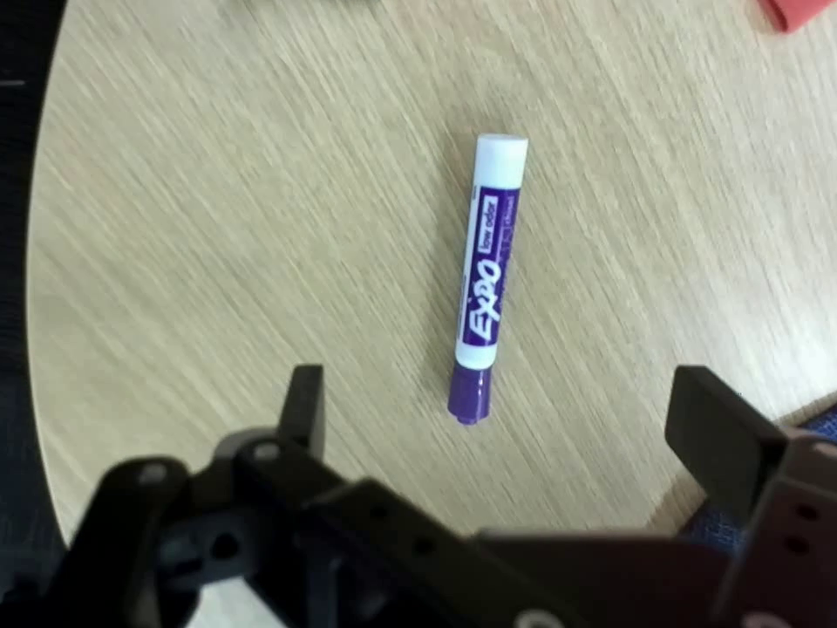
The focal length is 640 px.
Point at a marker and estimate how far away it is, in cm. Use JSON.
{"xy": [503, 149], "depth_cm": 23.8}
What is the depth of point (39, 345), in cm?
26.6
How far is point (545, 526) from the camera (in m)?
0.32
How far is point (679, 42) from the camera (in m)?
0.24
